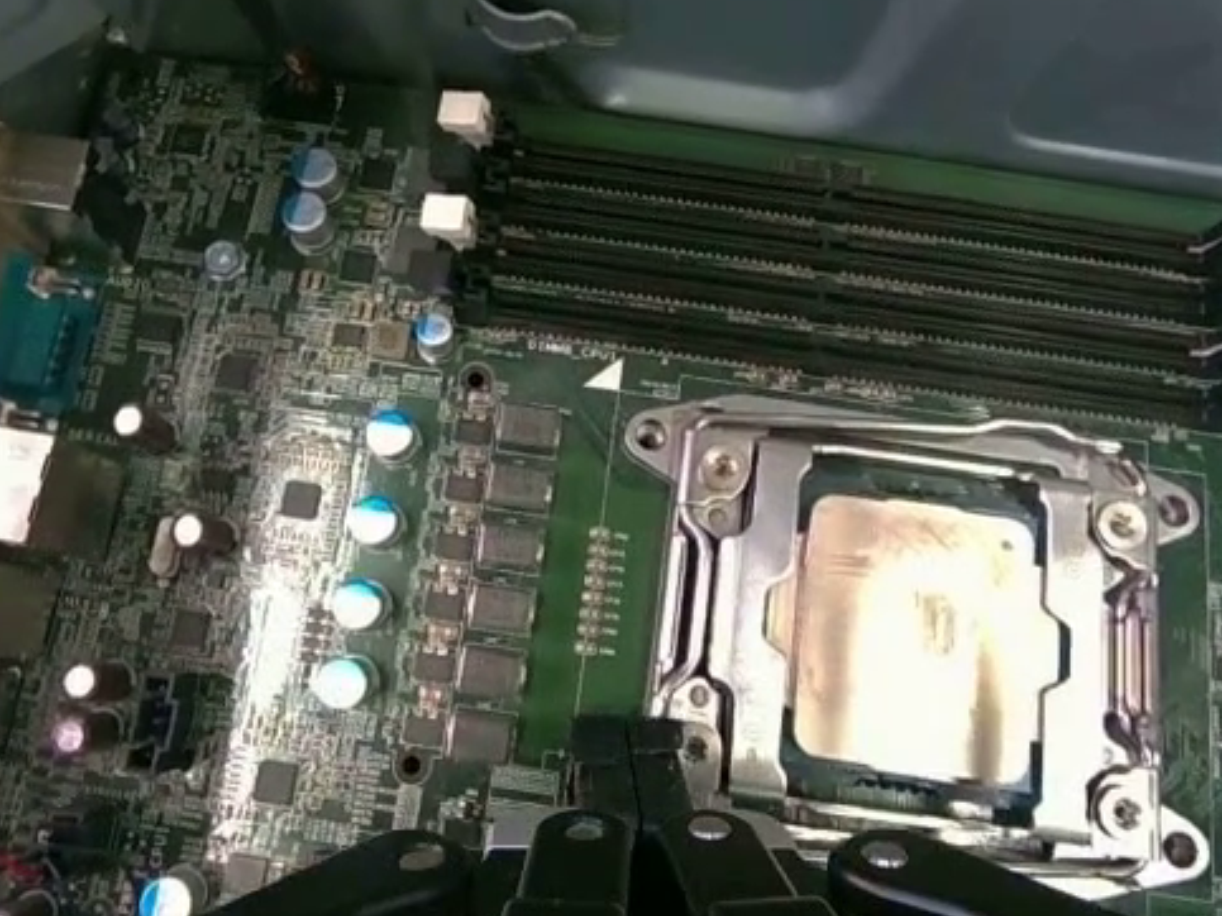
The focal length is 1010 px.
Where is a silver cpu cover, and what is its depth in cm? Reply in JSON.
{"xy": [909, 606], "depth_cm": 16.5}
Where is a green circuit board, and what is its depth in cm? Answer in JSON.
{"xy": [274, 363], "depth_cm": 18.0}
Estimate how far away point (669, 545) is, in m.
0.171
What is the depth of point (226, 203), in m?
0.188
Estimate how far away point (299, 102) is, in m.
0.194
